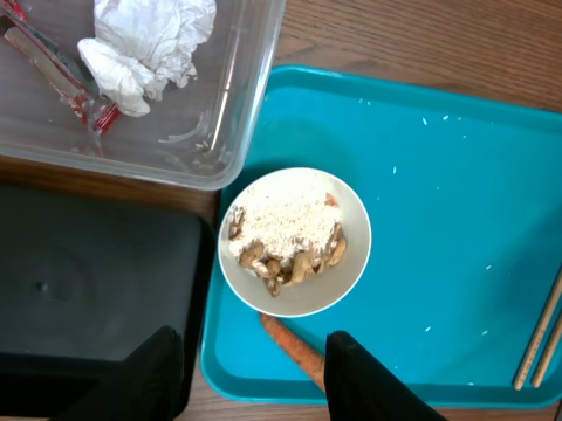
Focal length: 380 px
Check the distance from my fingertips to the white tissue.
9.0 inches.

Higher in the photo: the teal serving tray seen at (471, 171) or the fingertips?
The teal serving tray seen at (471, 171).

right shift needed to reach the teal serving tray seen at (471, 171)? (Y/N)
Y.

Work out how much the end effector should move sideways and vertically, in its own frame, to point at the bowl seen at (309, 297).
1.7 inches to the right, 5.1 inches down.

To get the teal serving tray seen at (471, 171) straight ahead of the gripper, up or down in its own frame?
Down.

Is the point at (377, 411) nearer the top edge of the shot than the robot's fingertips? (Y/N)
N.

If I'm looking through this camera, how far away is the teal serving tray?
13.8 inches.

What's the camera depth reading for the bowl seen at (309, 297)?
12.4 inches.

